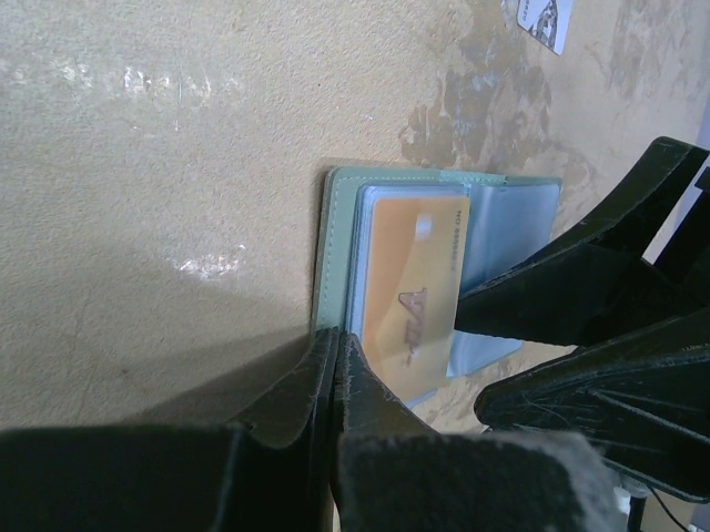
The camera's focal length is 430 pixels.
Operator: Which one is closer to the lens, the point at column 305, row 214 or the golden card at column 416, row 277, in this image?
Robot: point at column 305, row 214
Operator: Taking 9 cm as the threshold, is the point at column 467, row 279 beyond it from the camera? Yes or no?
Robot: Yes.
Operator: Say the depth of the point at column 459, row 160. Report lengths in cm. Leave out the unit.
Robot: 18.6
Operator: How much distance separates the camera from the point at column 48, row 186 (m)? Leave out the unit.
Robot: 0.086
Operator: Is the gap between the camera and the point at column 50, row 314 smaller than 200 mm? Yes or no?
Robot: Yes.
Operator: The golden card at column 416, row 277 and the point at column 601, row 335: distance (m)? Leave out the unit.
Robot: 0.105
